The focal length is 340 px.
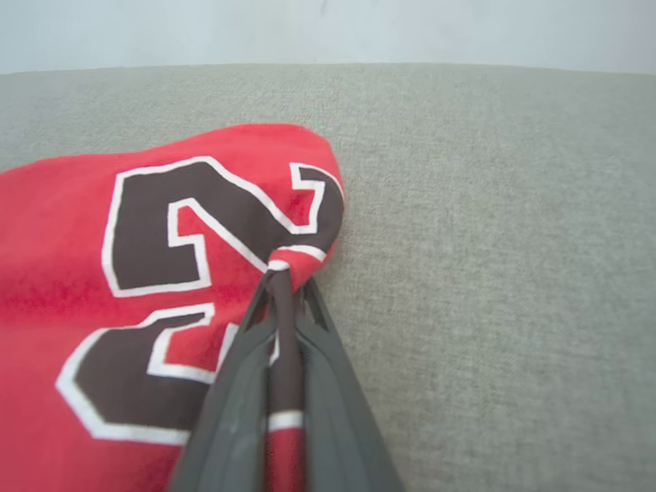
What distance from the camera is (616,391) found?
0.325 ft

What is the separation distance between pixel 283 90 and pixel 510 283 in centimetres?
20.1

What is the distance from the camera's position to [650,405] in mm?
96

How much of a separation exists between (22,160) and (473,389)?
10.69 inches

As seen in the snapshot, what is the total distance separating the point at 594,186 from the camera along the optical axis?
15.7 centimetres

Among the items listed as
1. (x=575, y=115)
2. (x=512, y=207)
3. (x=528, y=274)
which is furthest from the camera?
(x=575, y=115)

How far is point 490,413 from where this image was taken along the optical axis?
0.315 ft

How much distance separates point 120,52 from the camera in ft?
1.626

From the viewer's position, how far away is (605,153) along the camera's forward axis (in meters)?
0.175

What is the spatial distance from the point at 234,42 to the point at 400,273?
473mm

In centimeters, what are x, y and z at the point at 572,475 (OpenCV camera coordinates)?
(6.5, 6.0, 8.6)

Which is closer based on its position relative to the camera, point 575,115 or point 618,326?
point 618,326

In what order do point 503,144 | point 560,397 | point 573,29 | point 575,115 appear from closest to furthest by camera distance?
point 560,397 → point 503,144 → point 575,115 → point 573,29

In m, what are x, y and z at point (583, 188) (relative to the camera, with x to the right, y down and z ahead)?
(0.113, -0.025, 0.157)

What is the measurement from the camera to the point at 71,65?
0.520 meters

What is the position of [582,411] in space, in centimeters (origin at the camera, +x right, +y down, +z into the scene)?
(7.3, 4.7, 9.6)

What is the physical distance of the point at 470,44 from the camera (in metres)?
0.428

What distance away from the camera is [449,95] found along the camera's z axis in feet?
0.744

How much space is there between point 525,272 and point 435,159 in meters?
0.073

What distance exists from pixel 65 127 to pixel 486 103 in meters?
0.279

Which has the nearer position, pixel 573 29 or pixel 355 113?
pixel 355 113

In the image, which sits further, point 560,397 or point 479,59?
point 479,59

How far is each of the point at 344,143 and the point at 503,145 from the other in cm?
8.1
